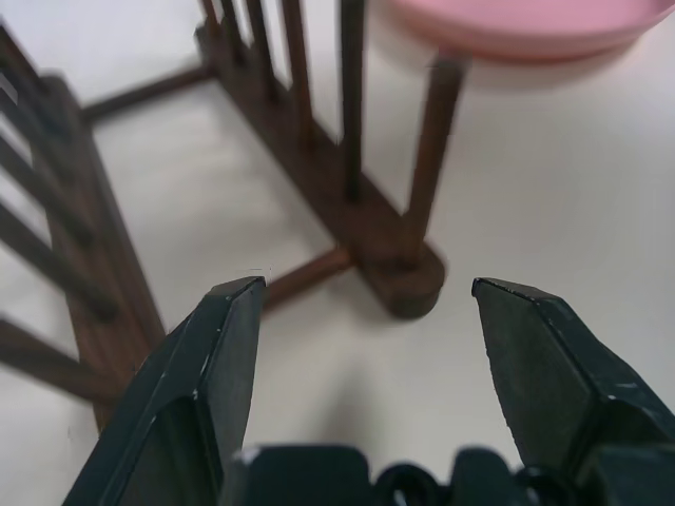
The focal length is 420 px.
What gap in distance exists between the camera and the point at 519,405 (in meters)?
0.082

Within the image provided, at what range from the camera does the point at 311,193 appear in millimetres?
177

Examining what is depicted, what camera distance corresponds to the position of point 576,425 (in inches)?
2.51

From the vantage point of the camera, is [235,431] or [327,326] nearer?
[235,431]

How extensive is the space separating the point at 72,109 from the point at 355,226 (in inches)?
6.49

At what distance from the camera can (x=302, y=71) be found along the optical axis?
0.163m

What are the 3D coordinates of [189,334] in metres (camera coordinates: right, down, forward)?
(-0.025, 0.013, 0.070)

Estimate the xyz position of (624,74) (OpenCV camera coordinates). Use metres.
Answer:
(0.167, -0.106, 0.236)

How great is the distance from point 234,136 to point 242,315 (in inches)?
6.37

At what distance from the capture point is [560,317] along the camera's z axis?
73 millimetres

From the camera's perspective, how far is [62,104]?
208 mm

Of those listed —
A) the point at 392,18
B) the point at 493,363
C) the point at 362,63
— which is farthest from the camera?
the point at 392,18

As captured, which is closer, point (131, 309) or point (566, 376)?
point (566, 376)

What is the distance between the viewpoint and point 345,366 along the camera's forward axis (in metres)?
0.148

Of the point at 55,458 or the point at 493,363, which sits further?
the point at 55,458

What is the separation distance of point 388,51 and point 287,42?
12.4 cm

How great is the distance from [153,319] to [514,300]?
0.124 metres

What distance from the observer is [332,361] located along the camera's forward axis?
149mm

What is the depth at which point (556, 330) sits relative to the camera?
2.79 inches

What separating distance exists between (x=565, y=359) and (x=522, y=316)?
0.051 feet

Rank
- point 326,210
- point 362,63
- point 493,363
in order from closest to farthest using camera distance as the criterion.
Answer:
point 493,363
point 362,63
point 326,210

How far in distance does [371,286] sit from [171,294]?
0.082m

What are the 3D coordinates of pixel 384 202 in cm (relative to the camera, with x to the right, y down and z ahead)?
(2.0, -2.2, 16.8)
